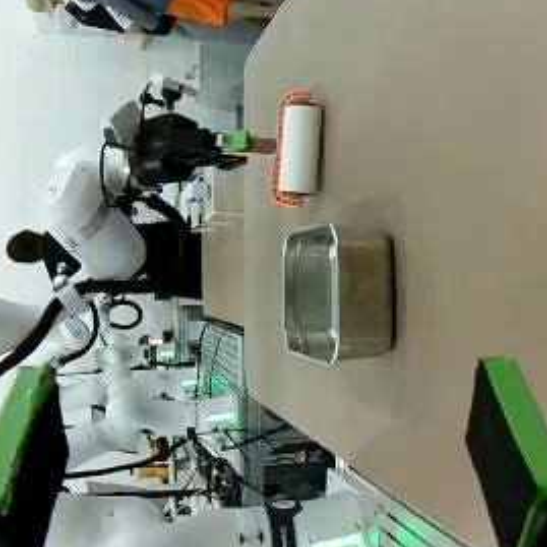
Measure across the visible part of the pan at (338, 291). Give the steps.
True size ≈ 11.2 cm
Edges: (339, 226), (339, 360)
Apparent size = 360 - 226 = 134 px
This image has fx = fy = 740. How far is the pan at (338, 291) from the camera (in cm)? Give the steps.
Depth = focal length * true size / apparent size = 740 * 11.2 / 134 = 61.9 cm
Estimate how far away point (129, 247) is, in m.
1.029
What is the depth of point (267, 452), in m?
2.056
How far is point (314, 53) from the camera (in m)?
0.878
